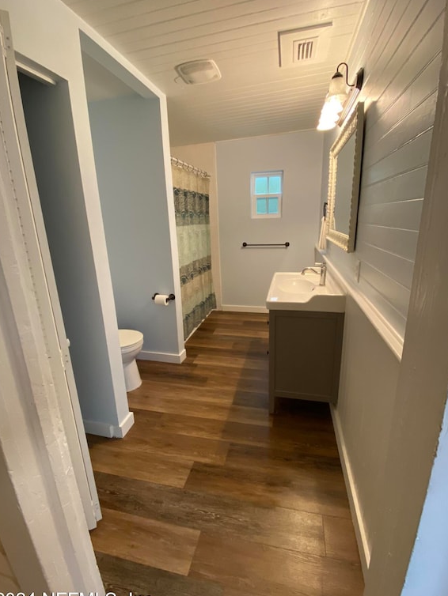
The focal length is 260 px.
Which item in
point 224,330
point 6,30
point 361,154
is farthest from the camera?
point 224,330

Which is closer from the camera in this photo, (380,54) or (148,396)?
(380,54)

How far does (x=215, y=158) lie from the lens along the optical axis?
3394mm

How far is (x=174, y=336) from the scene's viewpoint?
253 cm

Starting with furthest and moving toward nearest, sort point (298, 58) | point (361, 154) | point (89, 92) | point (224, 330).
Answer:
1. point (224, 330)
2. point (89, 92)
3. point (298, 58)
4. point (361, 154)

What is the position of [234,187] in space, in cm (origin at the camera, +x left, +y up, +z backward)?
(-15, 149, -341)

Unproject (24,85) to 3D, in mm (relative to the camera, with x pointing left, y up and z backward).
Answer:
(940, 1005, -1219)

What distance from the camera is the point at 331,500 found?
1.26 meters

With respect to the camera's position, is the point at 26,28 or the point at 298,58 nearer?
the point at 26,28

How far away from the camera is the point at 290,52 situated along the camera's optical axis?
152 cm

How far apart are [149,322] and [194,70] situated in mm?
2050

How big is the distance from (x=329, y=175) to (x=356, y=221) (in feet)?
3.34

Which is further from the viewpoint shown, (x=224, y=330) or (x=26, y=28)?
(x=224, y=330)

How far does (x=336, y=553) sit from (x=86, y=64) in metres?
2.92

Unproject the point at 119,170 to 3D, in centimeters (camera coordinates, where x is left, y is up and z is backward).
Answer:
(89, 111, -222)

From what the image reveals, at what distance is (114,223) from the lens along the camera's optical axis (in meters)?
2.37

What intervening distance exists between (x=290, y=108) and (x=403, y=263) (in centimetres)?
232

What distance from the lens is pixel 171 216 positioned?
7.40 feet

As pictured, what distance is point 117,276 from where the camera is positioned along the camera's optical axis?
2.52m

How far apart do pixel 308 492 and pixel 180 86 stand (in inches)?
109

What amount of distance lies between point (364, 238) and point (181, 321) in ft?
6.04

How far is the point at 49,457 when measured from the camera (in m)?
0.61

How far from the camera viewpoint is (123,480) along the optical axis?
4.68ft
